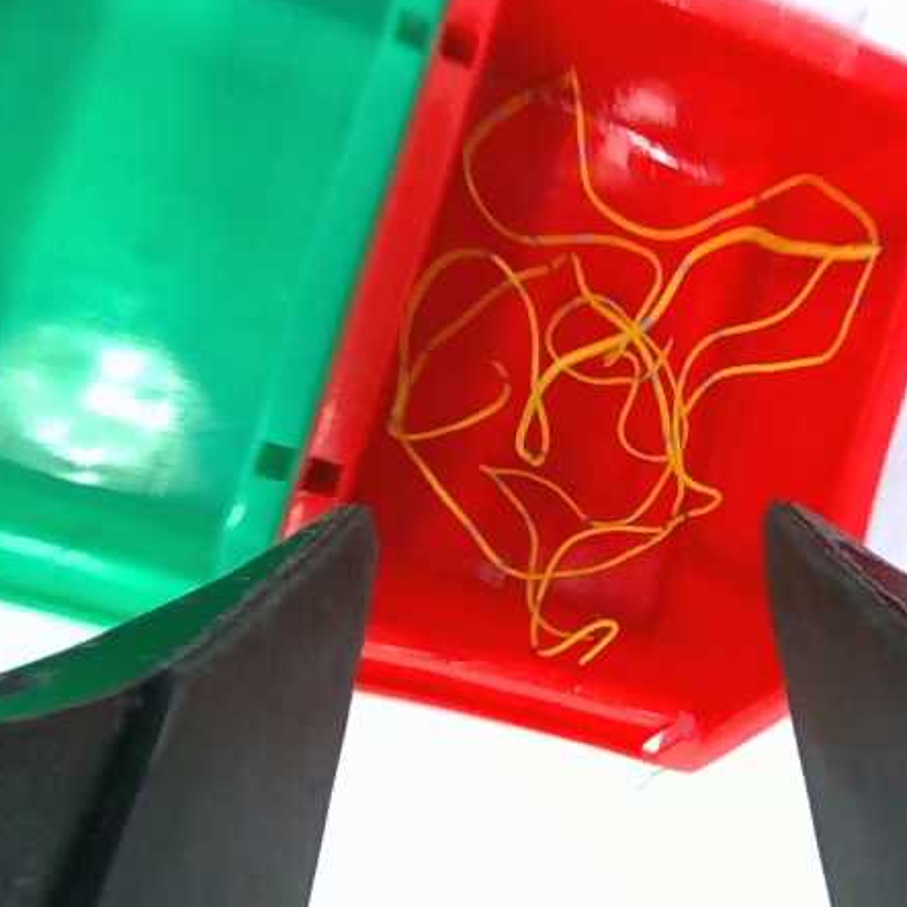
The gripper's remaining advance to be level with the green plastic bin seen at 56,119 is 12 cm.
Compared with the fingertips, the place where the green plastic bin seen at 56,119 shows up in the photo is higher.
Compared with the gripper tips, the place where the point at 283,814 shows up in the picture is lower.
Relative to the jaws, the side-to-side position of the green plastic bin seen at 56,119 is 13 cm to the left.
